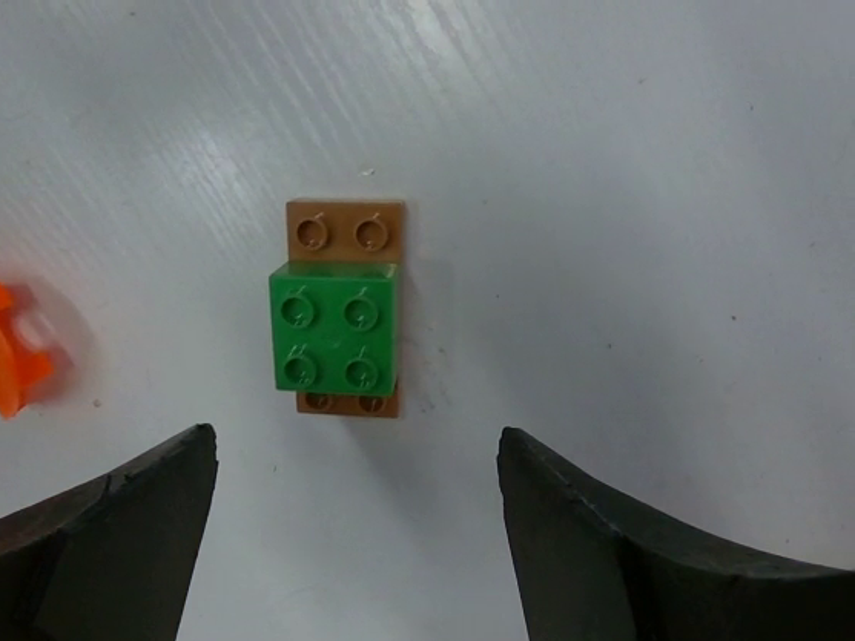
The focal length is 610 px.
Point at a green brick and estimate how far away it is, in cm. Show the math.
Position in the image: (335, 310)
Opposite edges: (273, 327), (397, 329)
Size in the image = √((397 − 273)² + (329 − 327)²) = 124 px
Real size ≈ 3.2 cm
Depth = focal length × real size ÷ size in the image = 610 × 3.2 ÷ 124 = 15.7 cm
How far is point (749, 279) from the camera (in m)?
0.16
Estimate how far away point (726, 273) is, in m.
0.16
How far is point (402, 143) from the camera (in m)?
0.16
